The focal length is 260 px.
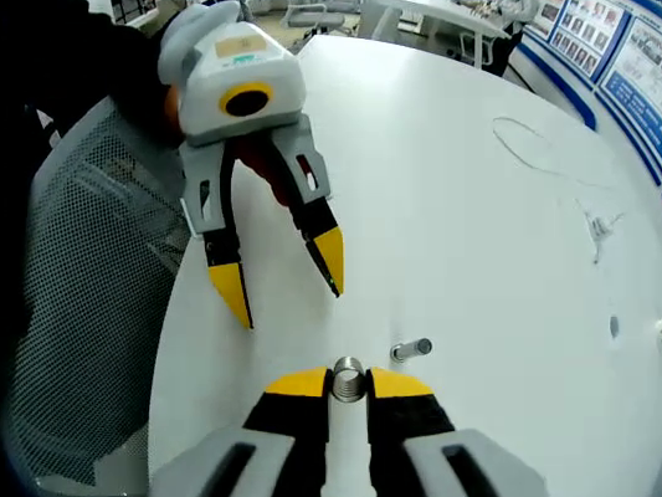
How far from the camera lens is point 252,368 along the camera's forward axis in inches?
7.76

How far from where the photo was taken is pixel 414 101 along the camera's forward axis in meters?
0.381

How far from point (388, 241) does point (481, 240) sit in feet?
0.370

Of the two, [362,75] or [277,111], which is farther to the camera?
[362,75]

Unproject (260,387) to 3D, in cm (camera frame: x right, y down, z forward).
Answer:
(-6.0, 11.4, 19.0)

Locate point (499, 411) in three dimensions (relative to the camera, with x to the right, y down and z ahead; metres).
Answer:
(0.160, 0.160, 0.177)

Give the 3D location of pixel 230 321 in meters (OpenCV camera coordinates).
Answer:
(-0.090, 0.064, 0.214)

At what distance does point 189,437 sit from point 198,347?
8.9 cm

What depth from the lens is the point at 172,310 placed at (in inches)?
8.44

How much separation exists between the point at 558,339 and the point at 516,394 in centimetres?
9.4

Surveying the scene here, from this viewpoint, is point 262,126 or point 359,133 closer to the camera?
point 262,126

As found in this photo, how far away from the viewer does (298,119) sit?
0.169m

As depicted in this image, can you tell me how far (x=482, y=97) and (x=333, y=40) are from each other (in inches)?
15.32

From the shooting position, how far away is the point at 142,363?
0.654 feet

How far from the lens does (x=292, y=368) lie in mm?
199

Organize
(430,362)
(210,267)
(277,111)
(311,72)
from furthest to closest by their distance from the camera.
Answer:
1. (311,72)
2. (430,362)
3. (210,267)
4. (277,111)

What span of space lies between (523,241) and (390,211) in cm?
18.0

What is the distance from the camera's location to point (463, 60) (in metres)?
1.630

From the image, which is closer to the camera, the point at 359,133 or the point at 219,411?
the point at 219,411

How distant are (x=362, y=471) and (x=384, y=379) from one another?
14.6 centimetres

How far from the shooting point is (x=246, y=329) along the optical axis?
0.212 m

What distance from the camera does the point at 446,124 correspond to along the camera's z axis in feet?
1.169

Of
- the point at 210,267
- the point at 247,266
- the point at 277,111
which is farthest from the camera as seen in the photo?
the point at 247,266
